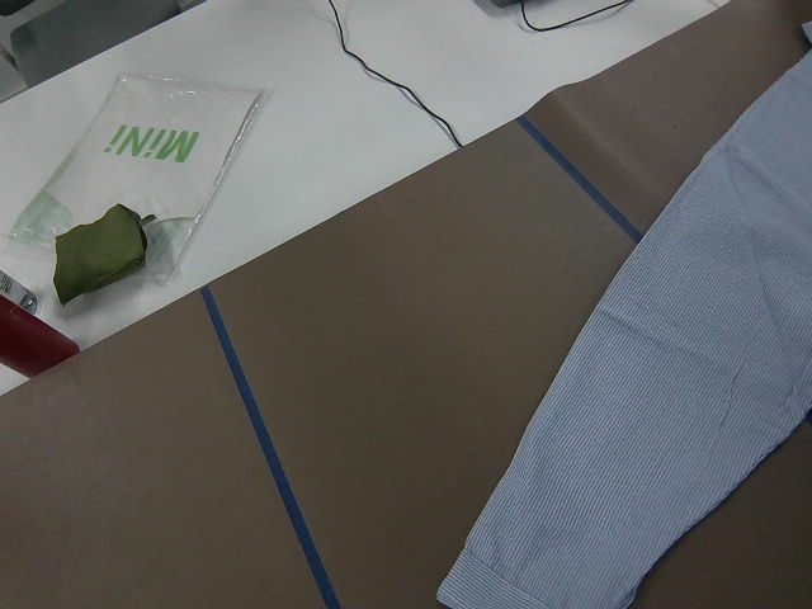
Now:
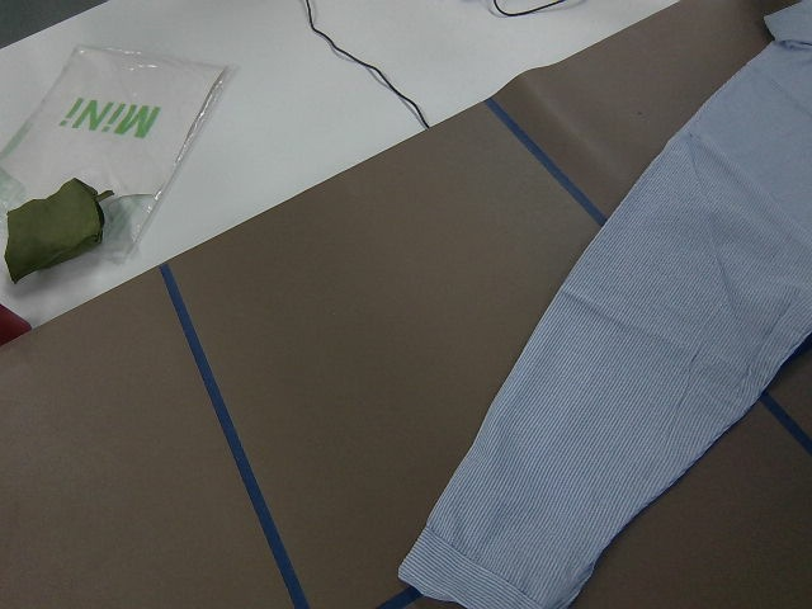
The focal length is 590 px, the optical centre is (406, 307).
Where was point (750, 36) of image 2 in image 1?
[788, 45]
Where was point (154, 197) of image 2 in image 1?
[193, 220]
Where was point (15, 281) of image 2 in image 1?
[64, 303]
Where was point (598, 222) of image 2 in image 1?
[633, 239]
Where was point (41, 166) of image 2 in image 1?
[87, 192]
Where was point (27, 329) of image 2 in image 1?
[76, 350]
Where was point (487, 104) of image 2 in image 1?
[519, 122]
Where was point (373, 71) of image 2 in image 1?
[405, 91]
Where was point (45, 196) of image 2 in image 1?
[91, 221]
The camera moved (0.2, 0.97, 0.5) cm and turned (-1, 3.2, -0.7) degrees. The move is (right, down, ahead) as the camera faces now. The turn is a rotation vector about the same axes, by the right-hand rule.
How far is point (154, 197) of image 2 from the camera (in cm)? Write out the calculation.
Same point in image 1: (193, 220)
Lens distortion: small
With the camera's turn undone = (193, 220) rotated by (1, -3.2, 0.7) degrees = (155, 205)
Parallax in y = 205 - 197 = 8 px, too small to triangulate
Depth: about 79.7 cm
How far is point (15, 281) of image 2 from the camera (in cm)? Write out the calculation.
Same point in image 1: (64, 303)
Lens distortion: small
With the camera's turn undone = (64, 303) rotated by (1, -3.2, 0.7) degrees = (18, 288)
Parallax in y = 288 - 281 = 7 px, too small to triangulate
Depth: about 72.9 cm
